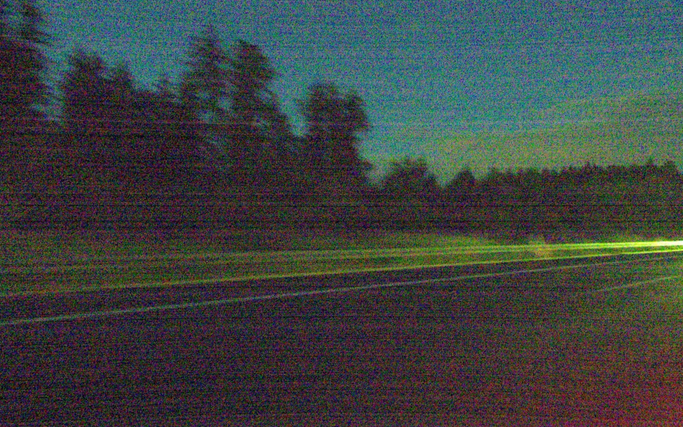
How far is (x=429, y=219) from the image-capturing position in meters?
32.5

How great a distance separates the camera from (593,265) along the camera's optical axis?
61.6 feet

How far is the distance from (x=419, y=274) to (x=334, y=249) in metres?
4.19

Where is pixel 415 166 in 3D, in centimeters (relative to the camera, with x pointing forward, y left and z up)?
(5832, -938, 576)

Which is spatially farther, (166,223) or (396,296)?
(166,223)

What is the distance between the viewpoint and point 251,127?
5919cm

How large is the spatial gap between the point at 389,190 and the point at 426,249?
1561 inches

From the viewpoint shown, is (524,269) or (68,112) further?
(68,112)

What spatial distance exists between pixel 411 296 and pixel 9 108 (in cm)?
5899

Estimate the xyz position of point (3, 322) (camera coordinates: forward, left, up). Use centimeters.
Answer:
(715, 511, -158)

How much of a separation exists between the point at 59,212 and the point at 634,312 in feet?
65.7

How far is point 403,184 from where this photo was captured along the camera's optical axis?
5801 cm

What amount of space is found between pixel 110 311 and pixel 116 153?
244 feet

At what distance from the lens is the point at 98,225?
1941cm

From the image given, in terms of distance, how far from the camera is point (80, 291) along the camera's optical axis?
10.3 meters

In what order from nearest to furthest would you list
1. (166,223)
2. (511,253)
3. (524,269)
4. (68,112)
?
(524,269) → (166,223) → (511,253) → (68,112)

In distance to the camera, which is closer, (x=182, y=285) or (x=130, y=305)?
(x=130, y=305)

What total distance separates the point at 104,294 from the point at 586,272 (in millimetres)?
14606

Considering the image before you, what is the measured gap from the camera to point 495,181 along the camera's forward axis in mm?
70816

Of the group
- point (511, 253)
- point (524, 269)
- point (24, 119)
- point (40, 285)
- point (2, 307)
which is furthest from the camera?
point (24, 119)

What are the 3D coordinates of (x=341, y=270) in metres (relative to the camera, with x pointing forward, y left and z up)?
(15.54, -0.02, -1.84)

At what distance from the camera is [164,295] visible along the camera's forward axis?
9936 millimetres

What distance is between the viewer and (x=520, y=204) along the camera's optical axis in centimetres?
6379
